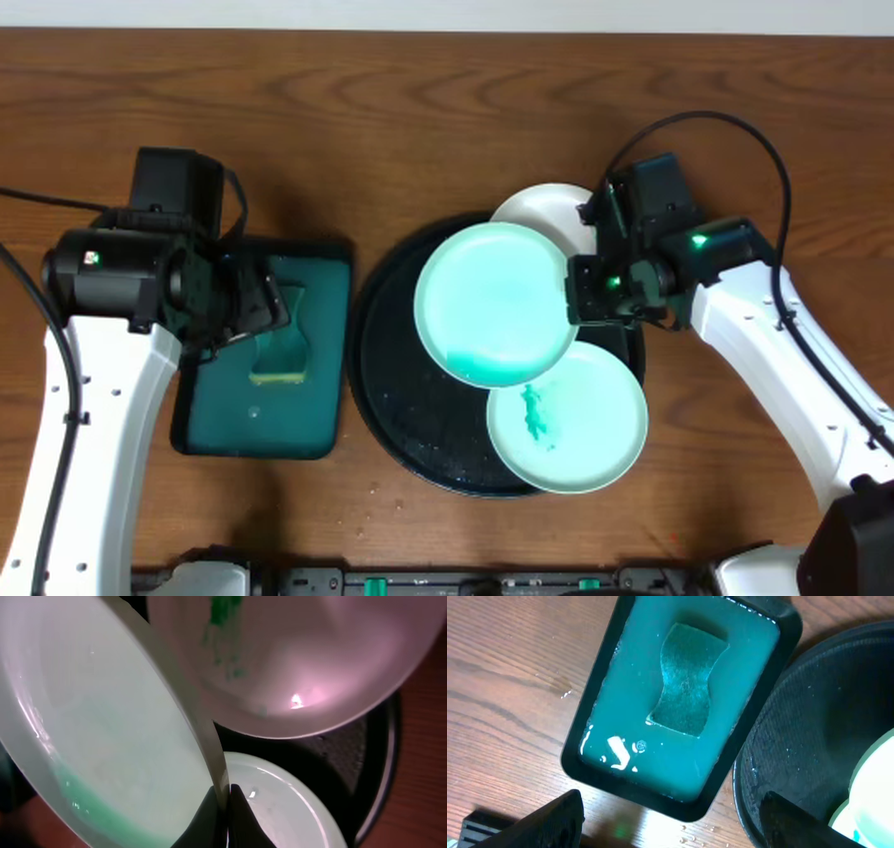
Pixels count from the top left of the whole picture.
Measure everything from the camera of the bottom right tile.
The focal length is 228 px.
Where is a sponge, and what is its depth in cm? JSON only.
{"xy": [688, 680], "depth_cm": 25.4}
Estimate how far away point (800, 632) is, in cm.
23.5
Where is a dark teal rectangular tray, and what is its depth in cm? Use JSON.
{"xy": [608, 709], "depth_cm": 28.4}
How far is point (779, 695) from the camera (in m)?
0.28
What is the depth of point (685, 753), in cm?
29.7
